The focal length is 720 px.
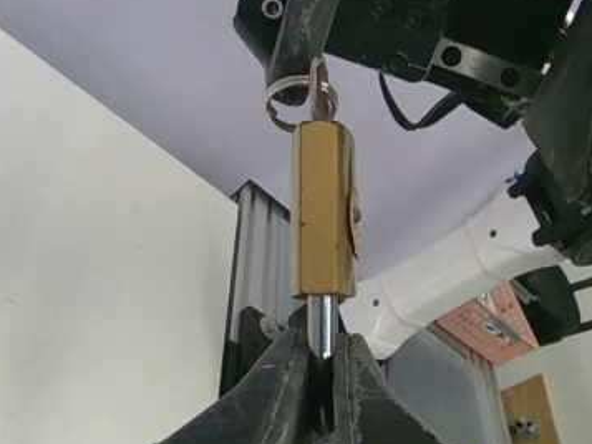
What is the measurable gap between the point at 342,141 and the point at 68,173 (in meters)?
0.627

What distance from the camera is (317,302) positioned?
13.0 centimetres

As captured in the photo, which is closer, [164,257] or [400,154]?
[164,257]

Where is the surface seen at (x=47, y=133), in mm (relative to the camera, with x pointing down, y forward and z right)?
(-85, 725, -240)

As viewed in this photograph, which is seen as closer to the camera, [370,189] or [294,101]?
[294,101]

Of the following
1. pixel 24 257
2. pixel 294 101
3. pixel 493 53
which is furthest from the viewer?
pixel 24 257

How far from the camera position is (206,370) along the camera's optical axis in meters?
0.694

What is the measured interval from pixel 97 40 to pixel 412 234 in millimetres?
471

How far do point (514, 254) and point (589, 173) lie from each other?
16.44 inches

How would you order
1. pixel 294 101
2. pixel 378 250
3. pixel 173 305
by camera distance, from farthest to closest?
pixel 378 250, pixel 173 305, pixel 294 101

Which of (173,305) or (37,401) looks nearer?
(37,401)

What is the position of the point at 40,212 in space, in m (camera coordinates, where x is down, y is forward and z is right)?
(-0.007, 0.657, -0.225)

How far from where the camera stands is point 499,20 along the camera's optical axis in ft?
0.715

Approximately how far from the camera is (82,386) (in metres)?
0.582

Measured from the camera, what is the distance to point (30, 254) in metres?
0.622

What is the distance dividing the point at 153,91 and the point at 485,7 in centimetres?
67.7

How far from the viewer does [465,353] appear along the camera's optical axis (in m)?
1.187

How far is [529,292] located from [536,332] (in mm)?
266

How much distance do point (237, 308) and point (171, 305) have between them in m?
0.092

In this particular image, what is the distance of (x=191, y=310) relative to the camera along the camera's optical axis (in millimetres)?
731

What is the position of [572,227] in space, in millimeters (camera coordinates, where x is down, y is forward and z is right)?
(4, 528, 210)

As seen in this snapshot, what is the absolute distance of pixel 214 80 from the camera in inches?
33.42

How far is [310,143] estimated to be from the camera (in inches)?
5.07
